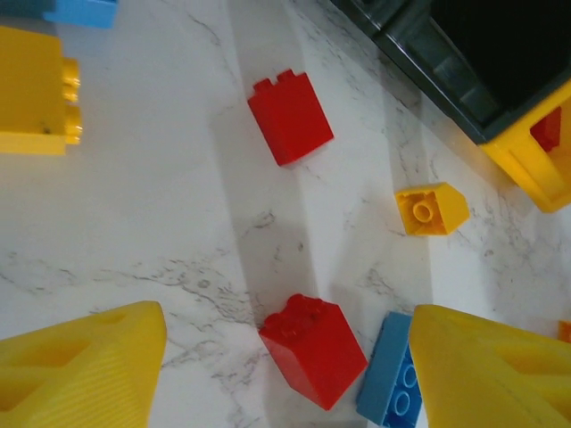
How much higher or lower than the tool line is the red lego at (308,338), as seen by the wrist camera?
2.1 inches down.
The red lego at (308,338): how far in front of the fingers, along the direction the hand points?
About 1.6 inches.
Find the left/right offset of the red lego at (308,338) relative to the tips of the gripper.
0.4 inches to the right.
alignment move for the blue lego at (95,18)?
2.9 inches to the left and 2.8 inches up.
